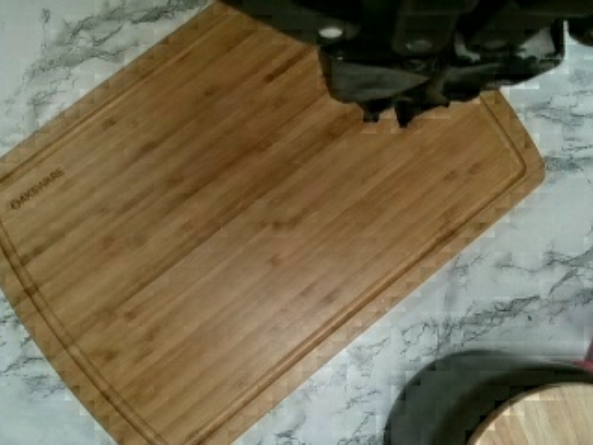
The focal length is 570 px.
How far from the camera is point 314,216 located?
0.467 meters

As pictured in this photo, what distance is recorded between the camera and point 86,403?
44.7cm

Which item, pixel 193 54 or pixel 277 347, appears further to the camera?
pixel 193 54

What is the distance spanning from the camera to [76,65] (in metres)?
0.500

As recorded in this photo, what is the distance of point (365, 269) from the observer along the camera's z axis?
462mm

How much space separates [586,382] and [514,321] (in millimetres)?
146

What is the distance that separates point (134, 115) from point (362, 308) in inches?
9.72

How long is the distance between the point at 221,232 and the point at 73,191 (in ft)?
0.416

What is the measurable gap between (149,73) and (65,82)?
7.8 cm

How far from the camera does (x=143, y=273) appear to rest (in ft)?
1.502

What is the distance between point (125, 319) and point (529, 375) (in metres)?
0.295

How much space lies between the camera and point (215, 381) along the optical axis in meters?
0.448

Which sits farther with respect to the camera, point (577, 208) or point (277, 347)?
point (577, 208)

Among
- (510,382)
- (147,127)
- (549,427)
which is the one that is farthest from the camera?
(147,127)

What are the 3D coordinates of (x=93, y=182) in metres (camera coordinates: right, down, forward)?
(-0.167, -0.033, 0.469)

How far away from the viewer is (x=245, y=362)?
45.0cm

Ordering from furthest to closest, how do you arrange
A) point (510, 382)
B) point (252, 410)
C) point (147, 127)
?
point (147, 127), point (252, 410), point (510, 382)

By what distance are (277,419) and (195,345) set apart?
0.282 ft

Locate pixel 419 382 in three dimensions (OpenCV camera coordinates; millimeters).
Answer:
(95, 123, 443)

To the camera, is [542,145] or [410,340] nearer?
[410,340]

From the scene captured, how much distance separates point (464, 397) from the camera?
35.6 cm

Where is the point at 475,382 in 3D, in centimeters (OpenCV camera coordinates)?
(11.3, 10.1, 36.6)

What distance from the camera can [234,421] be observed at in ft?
1.460
